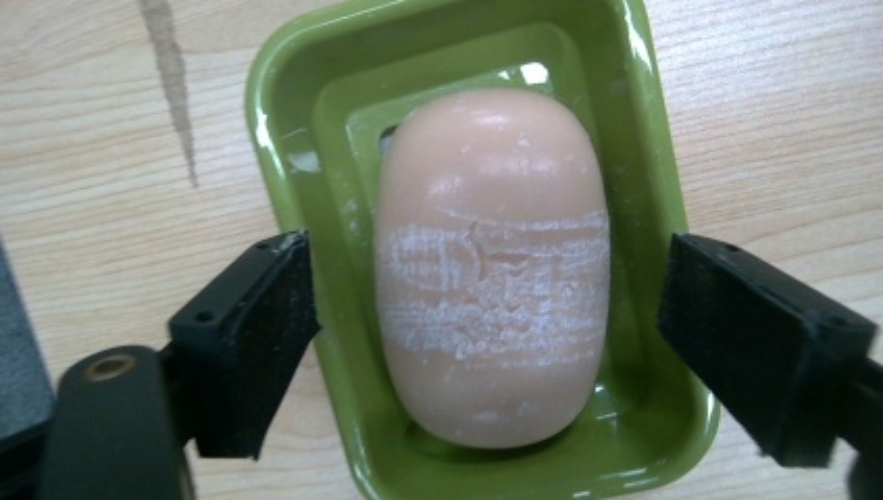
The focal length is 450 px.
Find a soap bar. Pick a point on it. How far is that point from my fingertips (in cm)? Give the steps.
Where the fingertips would meet: at (482, 258), depth ≈ 11.2 cm
Soap bar: at (492, 234), depth ≈ 8.6 cm
Forward = object depth - fingertip depth = 8.6 - 11.2 = -2.6 cm
Right of the fingertips ≈ 0.0 cm
Down from the fingertips ≈ -0.5 cm
Total distance = sqrt(forward^2 + right^2 + down^2) = sqrt((-2.6)^2 + 0.0^2 + (-0.5)^2) = 2.6 cm
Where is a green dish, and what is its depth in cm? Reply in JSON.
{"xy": [363, 57], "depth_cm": 11.3}
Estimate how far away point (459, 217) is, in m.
0.086
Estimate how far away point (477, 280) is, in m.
0.088
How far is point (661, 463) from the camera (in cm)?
10.9
